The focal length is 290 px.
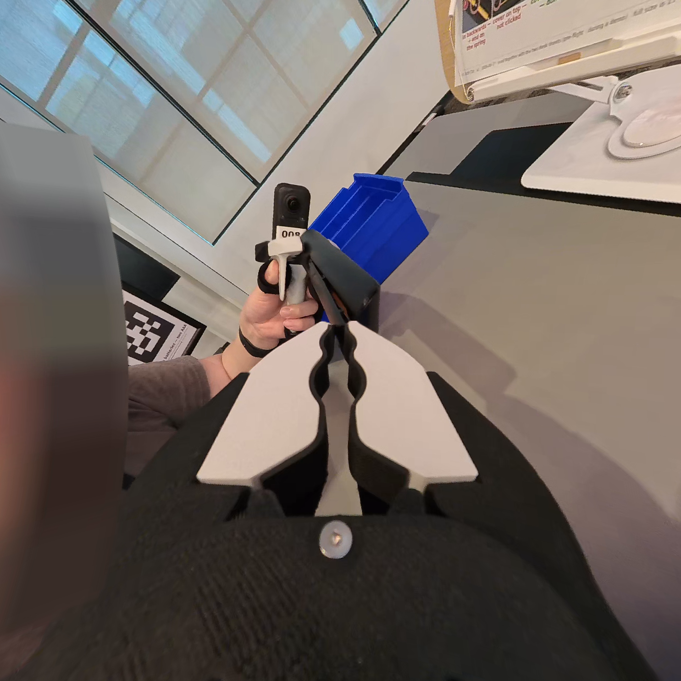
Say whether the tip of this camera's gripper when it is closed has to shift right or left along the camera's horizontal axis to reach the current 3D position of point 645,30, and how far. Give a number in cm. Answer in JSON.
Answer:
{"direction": "right", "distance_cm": 19.1}

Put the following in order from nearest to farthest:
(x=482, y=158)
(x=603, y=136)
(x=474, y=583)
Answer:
1. (x=474, y=583)
2. (x=603, y=136)
3. (x=482, y=158)

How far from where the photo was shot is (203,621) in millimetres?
41

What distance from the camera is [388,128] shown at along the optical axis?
2612 millimetres

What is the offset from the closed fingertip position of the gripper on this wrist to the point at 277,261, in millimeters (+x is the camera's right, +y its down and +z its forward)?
(-61, -72, 138)

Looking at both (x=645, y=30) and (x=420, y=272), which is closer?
(x=645, y=30)

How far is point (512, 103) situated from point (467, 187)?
0.629 feet

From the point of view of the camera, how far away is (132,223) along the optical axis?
7.614 ft

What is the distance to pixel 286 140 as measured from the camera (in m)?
2.52

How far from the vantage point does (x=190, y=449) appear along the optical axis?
0.231 ft

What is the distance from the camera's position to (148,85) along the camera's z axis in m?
2.12

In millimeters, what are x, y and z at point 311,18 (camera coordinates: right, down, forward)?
(-224, -2459, 2182)

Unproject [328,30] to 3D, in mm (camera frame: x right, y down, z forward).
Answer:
(-96, -2429, 2240)

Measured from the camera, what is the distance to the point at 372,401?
0.277ft

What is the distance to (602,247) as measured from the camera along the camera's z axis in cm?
27.1

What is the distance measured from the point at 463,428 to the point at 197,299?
3011mm

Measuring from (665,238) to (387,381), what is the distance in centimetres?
31.2

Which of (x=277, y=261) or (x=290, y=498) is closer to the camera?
(x=290, y=498)

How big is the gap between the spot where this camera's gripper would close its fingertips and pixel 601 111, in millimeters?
470

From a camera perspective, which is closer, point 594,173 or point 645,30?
point 645,30

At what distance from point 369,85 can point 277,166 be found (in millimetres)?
1022

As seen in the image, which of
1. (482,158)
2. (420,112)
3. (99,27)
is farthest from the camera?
(420,112)

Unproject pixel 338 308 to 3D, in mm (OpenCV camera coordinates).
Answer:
(-1, -19, 167)

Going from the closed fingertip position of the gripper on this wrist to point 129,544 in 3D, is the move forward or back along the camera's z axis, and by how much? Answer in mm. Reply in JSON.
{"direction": "back", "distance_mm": 92}

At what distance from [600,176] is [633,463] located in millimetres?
295

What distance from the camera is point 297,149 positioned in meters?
2.52

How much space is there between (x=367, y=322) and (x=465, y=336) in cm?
21.8
